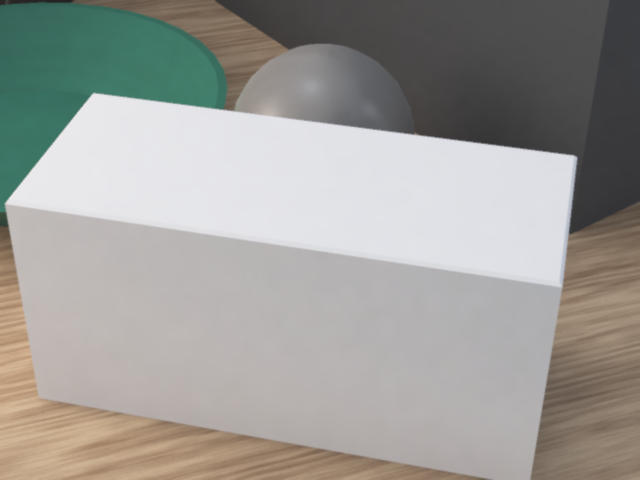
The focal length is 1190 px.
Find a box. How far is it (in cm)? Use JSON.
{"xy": [297, 281], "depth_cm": 26.9}
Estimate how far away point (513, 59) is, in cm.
36.9
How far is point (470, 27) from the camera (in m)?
0.381
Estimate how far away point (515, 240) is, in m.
0.265
